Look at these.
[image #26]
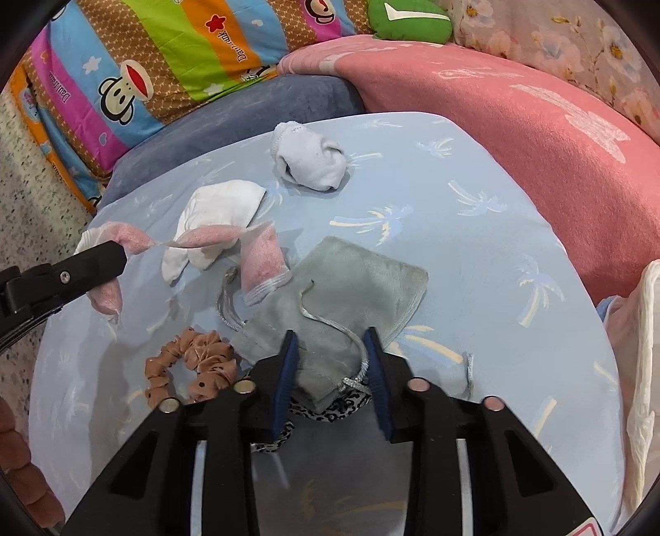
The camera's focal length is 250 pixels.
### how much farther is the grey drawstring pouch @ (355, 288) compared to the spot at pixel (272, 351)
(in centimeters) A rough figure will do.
2 centimeters

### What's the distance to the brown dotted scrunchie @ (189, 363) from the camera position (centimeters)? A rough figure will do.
12 centimeters

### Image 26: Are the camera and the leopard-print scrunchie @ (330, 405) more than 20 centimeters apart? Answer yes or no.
No

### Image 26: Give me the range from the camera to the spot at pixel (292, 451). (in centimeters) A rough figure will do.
10 centimeters

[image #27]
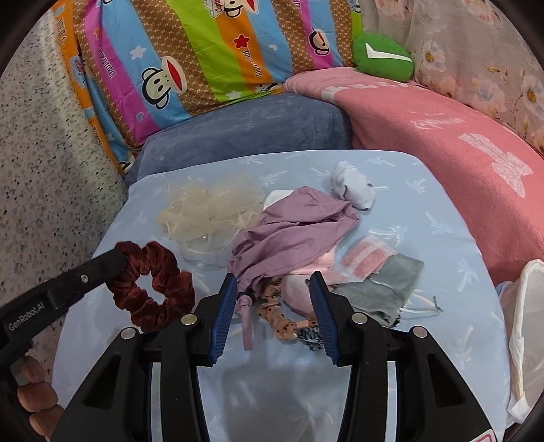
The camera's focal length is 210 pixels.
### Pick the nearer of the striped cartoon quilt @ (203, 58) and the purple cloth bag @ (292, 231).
The purple cloth bag

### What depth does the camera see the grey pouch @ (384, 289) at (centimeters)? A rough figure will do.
18 centimeters

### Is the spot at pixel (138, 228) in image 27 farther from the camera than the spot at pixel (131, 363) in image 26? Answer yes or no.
Yes

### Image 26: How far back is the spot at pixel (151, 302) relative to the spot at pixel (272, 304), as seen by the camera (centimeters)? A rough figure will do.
3 centimeters

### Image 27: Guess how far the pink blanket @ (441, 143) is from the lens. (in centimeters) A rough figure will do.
31 centimeters

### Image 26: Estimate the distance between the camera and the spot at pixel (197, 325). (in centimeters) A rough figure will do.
15 centimeters

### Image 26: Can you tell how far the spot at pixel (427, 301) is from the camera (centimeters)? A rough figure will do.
13 centimeters

